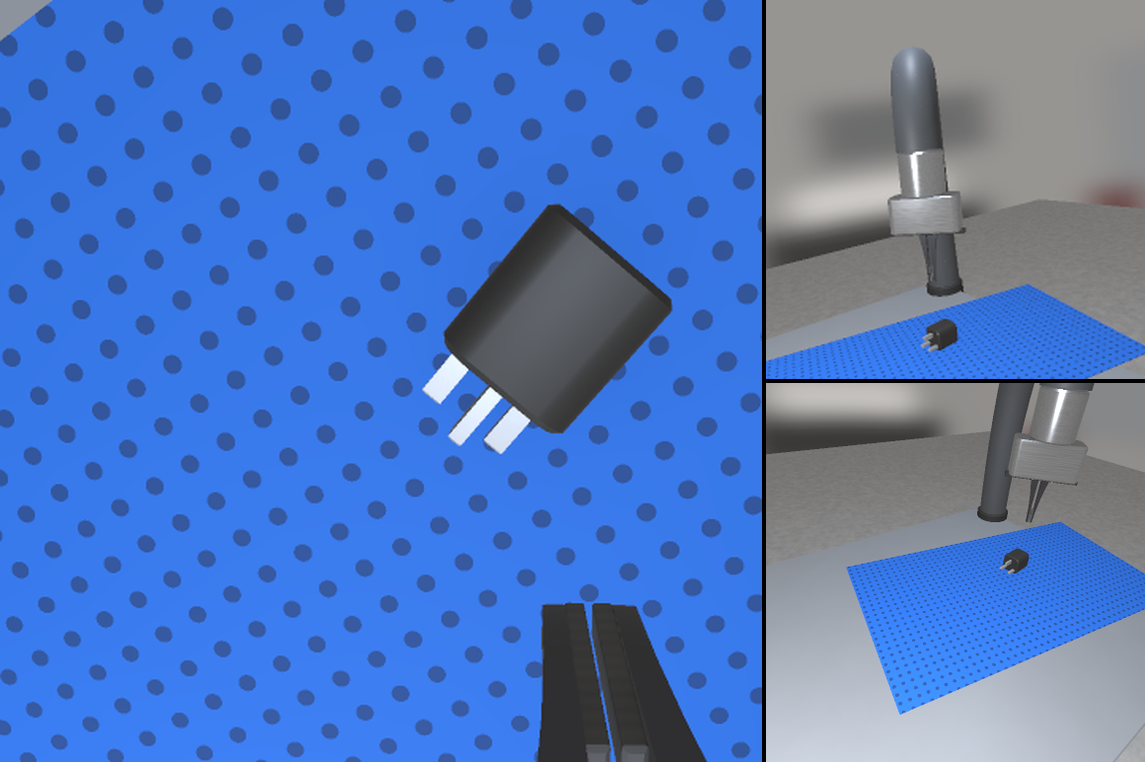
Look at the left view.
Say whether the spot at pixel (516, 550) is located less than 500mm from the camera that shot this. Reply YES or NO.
YES
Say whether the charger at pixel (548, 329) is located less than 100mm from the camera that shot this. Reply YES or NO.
NO
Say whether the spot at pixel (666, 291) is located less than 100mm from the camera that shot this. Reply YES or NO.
NO
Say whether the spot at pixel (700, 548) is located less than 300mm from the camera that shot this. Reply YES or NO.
YES
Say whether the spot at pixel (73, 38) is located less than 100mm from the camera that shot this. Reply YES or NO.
NO
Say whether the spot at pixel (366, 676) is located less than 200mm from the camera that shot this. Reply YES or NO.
NO
